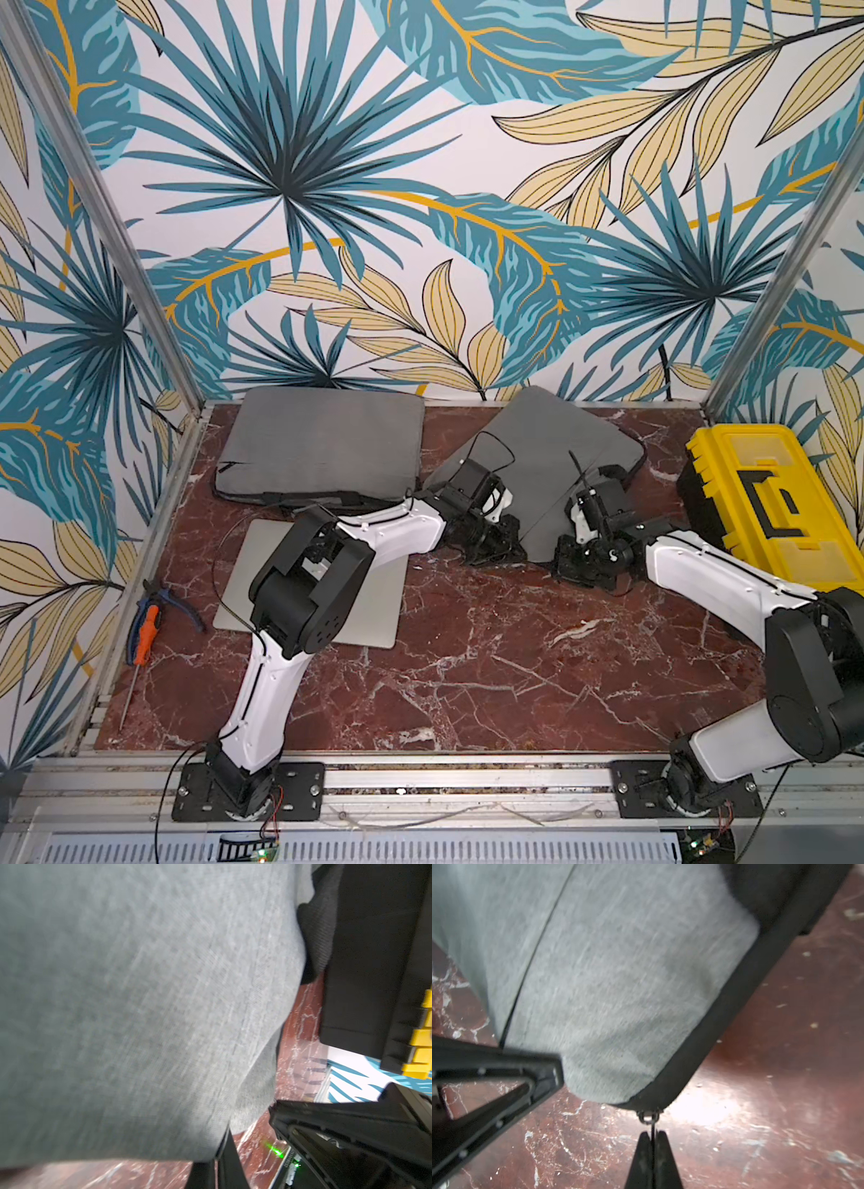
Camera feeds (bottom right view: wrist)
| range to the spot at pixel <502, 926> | 92 millimeters |
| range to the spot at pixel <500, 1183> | 235 millimeters |
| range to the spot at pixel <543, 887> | 82 millimeters |
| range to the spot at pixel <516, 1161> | 217 millimeters |
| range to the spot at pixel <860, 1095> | 106 millimeters |
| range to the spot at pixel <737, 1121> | 130 millimeters |
